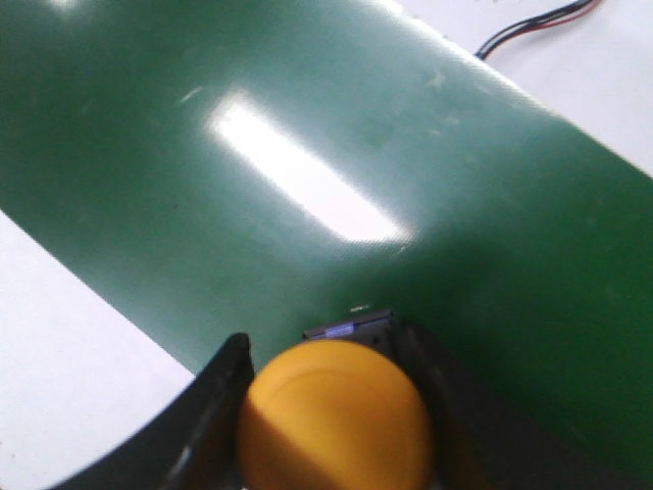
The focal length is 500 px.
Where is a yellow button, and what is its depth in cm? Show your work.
Pixel: (334, 419)
Edges: (241, 414), (427, 414)
Span in pixels = 427 - 241 = 186 px
Real span ≈ 3.3 cm
Depth = focal length · real span / span in pixels = 500 · 3.3 / 186 = 8.9 cm
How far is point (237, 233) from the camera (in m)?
0.18
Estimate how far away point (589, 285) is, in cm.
16.4
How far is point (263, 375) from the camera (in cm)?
9.2
